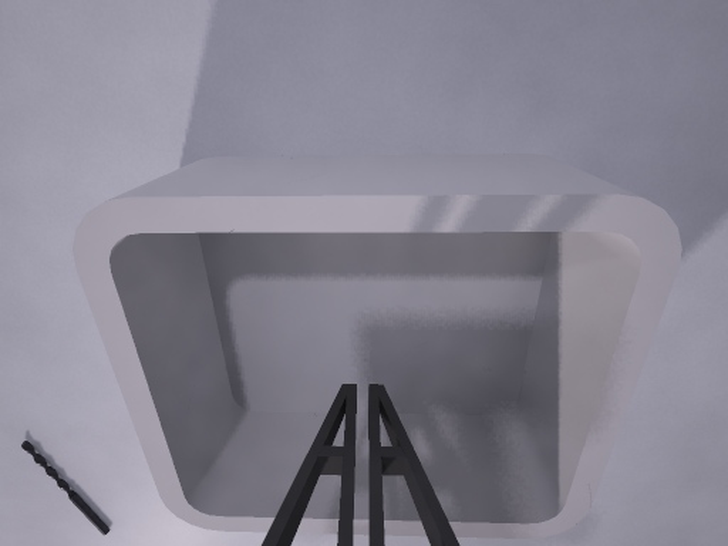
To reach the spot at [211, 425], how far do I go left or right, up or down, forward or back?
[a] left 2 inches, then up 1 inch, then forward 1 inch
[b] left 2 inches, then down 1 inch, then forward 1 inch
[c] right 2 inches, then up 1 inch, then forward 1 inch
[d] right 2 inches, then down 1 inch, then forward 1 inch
[b] left 2 inches, then down 1 inch, then forward 1 inch
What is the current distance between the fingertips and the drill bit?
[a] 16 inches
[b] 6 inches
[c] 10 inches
[b] 6 inches
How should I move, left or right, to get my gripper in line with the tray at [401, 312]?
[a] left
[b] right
[b] right
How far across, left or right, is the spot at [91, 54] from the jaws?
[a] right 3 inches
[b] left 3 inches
[b] left 3 inches
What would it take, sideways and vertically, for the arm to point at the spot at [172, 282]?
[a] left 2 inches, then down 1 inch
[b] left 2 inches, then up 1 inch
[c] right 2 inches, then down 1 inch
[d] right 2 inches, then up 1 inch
[b] left 2 inches, then up 1 inch
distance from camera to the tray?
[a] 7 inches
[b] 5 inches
[b] 5 inches
